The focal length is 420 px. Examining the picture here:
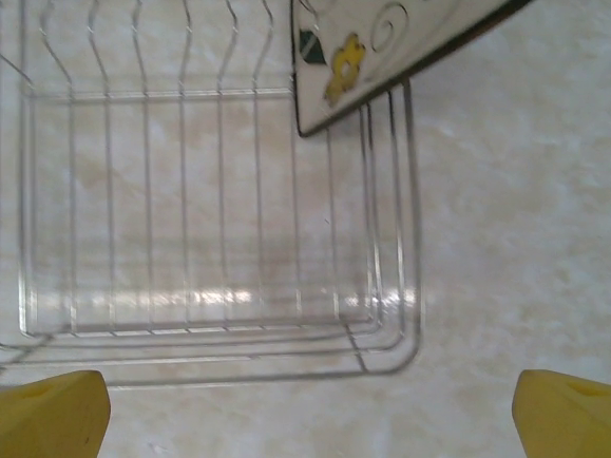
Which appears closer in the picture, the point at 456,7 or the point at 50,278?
the point at 456,7

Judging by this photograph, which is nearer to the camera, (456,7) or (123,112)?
(456,7)

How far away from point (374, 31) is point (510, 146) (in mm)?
190

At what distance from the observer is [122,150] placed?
0.363 m

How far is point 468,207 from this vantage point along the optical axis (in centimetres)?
36.8

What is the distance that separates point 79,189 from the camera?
1.182ft

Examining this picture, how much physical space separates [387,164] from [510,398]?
232 millimetres

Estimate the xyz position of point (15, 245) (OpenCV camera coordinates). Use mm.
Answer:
(-250, 14, 355)

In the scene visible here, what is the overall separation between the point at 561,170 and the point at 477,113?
0.093 meters

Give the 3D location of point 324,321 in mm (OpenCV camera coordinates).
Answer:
(16, 80, 358)

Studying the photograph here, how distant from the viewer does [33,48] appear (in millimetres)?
367

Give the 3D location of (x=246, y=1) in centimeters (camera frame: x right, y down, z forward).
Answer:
(-5.3, -20.5, 37.5)

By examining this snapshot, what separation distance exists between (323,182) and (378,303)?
11.6cm

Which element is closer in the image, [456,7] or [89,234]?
[456,7]

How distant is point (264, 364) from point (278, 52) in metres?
0.275

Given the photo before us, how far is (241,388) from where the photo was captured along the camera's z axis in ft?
1.154

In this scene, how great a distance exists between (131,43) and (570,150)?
0.407 metres

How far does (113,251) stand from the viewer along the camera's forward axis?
35.7cm

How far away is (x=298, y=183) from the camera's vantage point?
1.199ft

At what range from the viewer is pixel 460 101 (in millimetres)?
375

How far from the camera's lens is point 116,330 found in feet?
1.156
